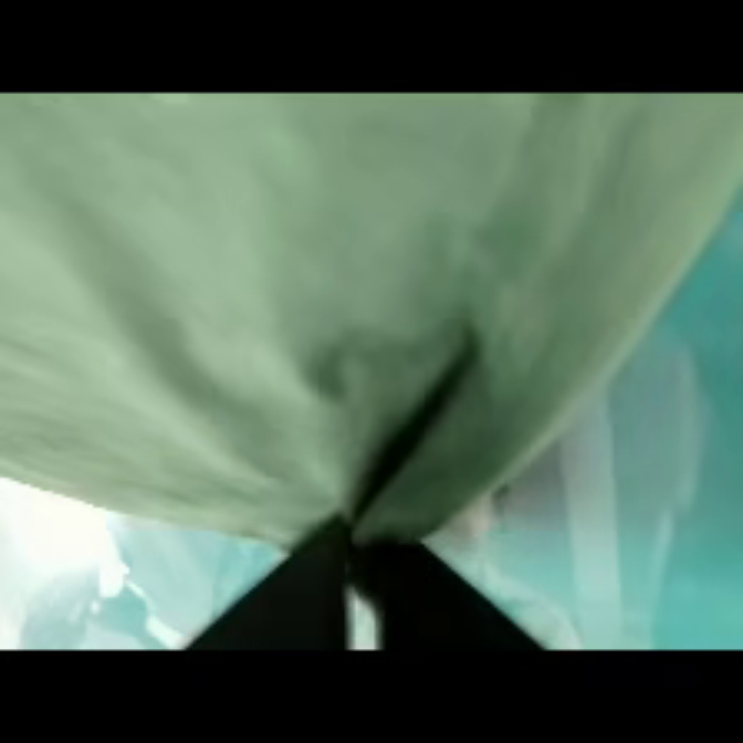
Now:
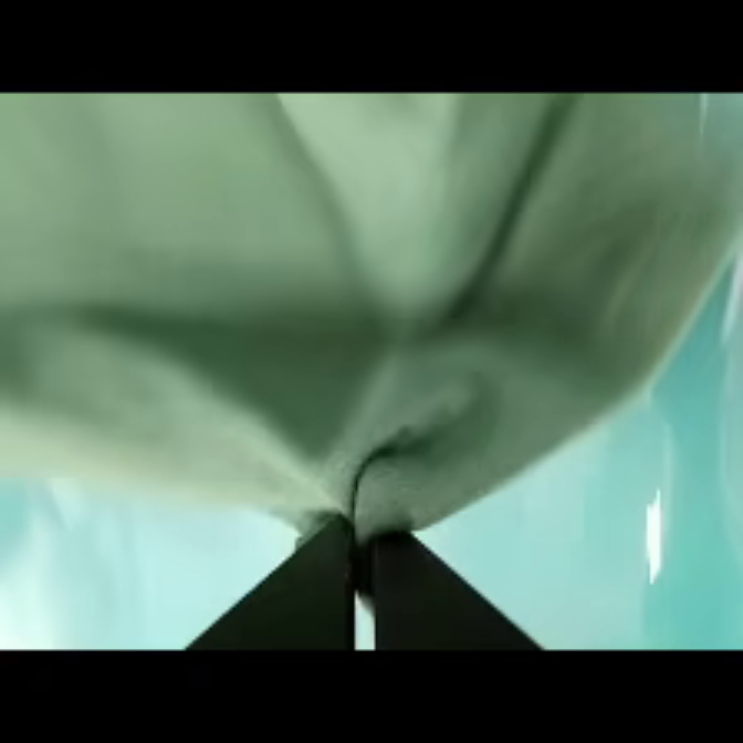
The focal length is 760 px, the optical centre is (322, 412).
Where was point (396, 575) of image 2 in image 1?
on the gripper
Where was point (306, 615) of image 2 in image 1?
on the gripper
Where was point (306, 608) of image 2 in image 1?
on the gripper
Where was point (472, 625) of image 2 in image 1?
on the gripper
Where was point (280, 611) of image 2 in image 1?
on the gripper
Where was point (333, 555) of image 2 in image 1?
on the gripper
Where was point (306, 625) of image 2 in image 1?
on the gripper
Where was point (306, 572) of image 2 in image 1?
on the gripper
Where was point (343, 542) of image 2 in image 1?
on the gripper
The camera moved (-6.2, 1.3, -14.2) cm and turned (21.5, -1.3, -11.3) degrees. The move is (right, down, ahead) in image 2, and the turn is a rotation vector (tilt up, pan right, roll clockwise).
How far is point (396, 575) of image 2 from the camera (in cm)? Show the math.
Match in image 1: it moves with the camera, so can't triangulate
Estimated depth ~ 13.1 cm
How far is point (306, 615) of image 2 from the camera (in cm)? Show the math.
Match in image 1: it moves with the camera, so can't triangulate
Estimated depth ~ 11.6 cm
